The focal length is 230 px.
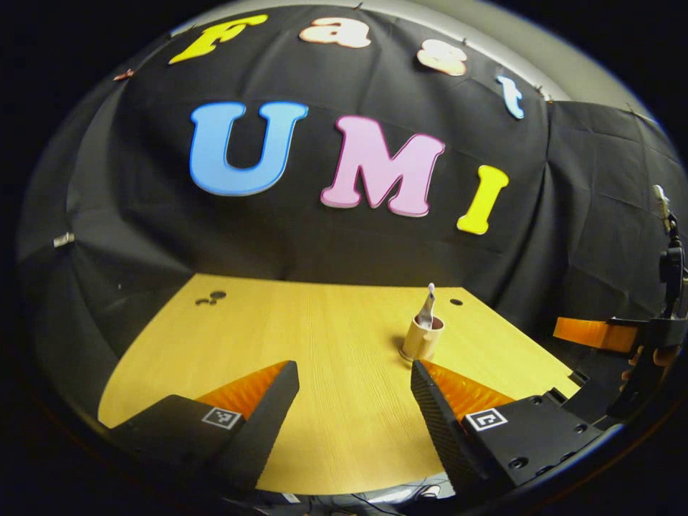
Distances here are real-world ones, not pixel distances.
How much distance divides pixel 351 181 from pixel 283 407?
0.588 metres

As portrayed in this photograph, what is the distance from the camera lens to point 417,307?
27.38 inches

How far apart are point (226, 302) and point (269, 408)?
1.890ft

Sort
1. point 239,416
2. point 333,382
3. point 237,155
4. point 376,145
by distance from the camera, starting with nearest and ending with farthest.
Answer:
point 239,416 → point 333,382 → point 237,155 → point 376,145

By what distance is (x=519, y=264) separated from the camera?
30.78 inches

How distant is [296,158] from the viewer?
530 mm

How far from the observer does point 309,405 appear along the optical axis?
0.307 m

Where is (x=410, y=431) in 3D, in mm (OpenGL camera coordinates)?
(102, -322, -258)

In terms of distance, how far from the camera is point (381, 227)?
0.668m

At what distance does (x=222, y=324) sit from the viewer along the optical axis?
479 millimetres

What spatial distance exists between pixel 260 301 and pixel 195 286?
238 mm

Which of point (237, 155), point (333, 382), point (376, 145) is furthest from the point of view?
point (376, 145)

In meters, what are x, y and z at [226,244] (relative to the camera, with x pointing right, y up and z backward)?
(-0.348, 0.048, -0.617)

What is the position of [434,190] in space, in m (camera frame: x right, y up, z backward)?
(0.272, 0.234, -0.631)

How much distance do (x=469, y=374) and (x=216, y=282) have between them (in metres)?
0.776

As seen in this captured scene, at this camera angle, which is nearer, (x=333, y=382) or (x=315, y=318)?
(x=333, y=382)

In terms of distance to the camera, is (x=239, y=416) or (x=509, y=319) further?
(x=509, y=319)

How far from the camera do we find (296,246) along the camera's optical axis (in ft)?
2.182

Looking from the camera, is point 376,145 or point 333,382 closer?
point 333,382

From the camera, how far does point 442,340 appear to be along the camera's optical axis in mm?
525

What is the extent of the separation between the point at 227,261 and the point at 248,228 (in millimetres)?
144

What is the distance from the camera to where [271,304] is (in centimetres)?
60.9

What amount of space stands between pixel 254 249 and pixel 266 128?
15.24 inches
